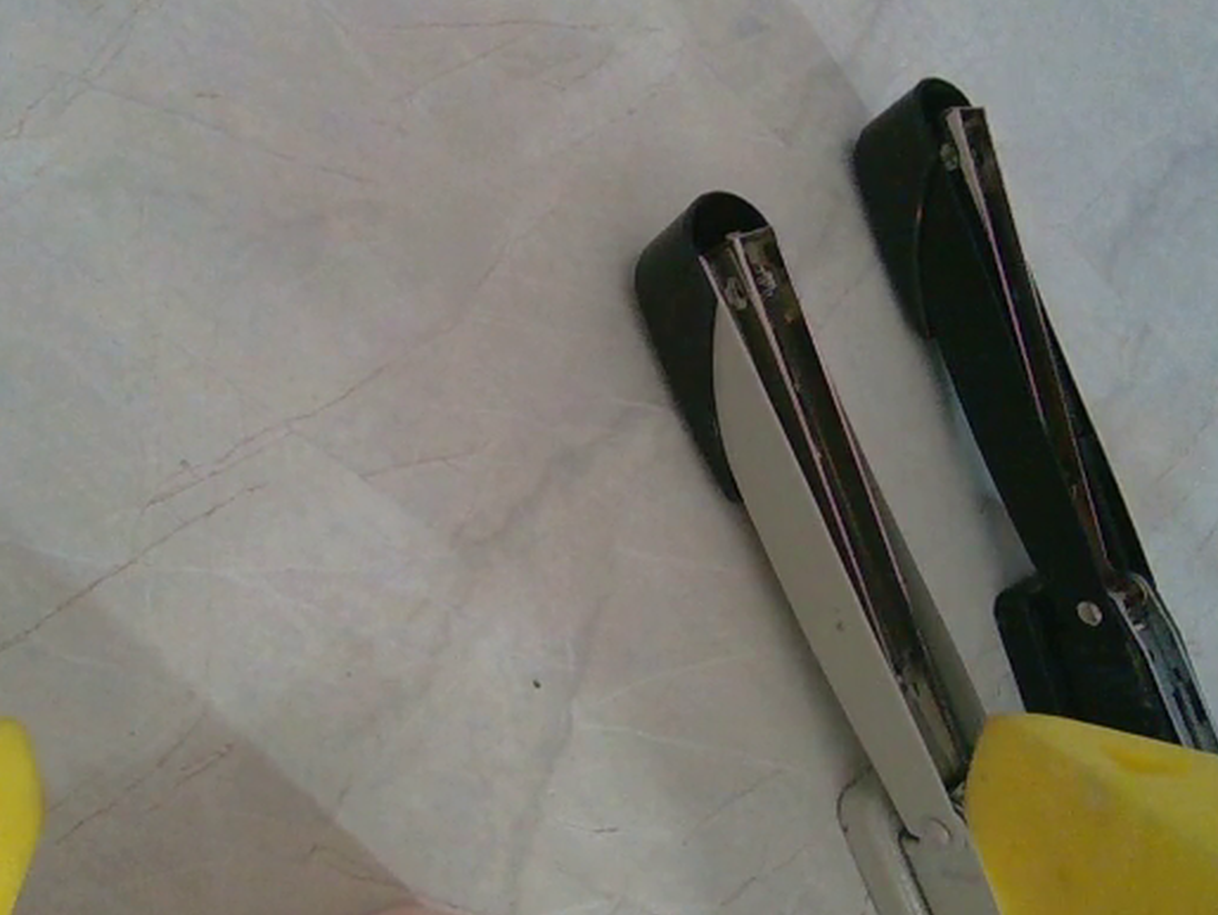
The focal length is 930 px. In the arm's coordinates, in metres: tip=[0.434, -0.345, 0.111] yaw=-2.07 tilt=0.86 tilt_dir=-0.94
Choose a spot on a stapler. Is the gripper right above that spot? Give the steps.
Stapler: at (818, 484)
Where the gripper would land: (291, 743)
Gap right in the image ≈ 0.102 m
Gap up in the image ≈ 0.050 m
Image right, in the arm's axes = (cos(yaw), sin(yaw)) = (cos(-2.07), sin(-2.07)) = (-0.479, -0.878)
Image up, in the arm's axes = (-sin(yaw), cos(yaw)) = (0.878, -0.479)
Move = gap right · image right + gap up · image up = 0.102 · (-0.479, -0.878) + 0.050 · (0.878, -0.479) = (-0.005, -0.114) m
Goal = tip + move = (0.434, -0.345) + (-0.005, -0.114) = (0.429, -0.459) m
Distance to move = √((-0.005)² + (-0.114)²) = 0.114 m
Lined up (within 0.02 m)? 0.114 ≥ 0.02, so no
